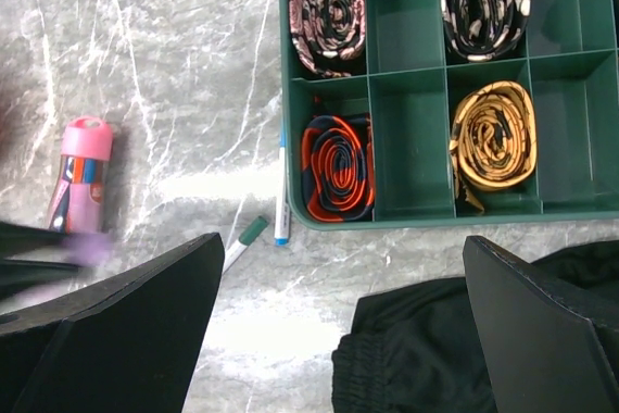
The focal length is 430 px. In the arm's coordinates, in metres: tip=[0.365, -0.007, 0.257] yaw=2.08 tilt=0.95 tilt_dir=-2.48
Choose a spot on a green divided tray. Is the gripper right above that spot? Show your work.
Green divided tray: at (411, 89)
Where the gripper would land: (398, 229)
Error right in the picture: about 0.004 m
Error up in the picture: about 0.120 m
Picture right, in the arm's axes = (cos(yaw), sin(yaw)) = (cos(2.08), sin(2.08)) = (-0.487, 0.873)
Picture up, in the arm's axes = (-sin(yaw), cos(yaw)) = (-0.873, -0.487)
Move = error right * picture right + error up * picture up = 0.004 * (-0.487, 0.873) + 0.120 * (-0.873, -0.487) = (-0.107, -0.055) m
Goal = tip + move = (0.365, -0.007) + (-0.107, -0.055) = (0.258, -0.062) m
Length of the move = sqrt((-0.107)^2 + (-0.055)^2) = 0.120 m
Lined up (within 0.02 m)? 0.120 >= 0.02, so no
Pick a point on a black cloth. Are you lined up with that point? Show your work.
Black cloth: at (411, 383)
Where the gripper would land: (398, 229)
Error right in the picture: about 0.004 m
Error up in the picture: about -0.127 m
Picture right, in the arm's axes = (cos(yaw), sin(yaw)) = (cos(2.08), sin(2.08)) = (-0.487, 0.873)
Picture up, in the arm's axes = (-sin(yaw), cos(yaw)) = (-0.873, -0.487)
Move = error right * picture right + error up * picture up = 0.004 * (-0.487, 0.873) + (-0.127) * (-0.873, -0.487) = (0.109, 0.065) m
Goal = tip + move = (0.365, -0.007) + (0.109, 0.065) = (0.474, 0.058) m
Length of the move = sqrt(0.109^2 + 0.065^2) = 0.127 m
Lined up (within 0.02 m)? 0.127 >= 0.02, so no
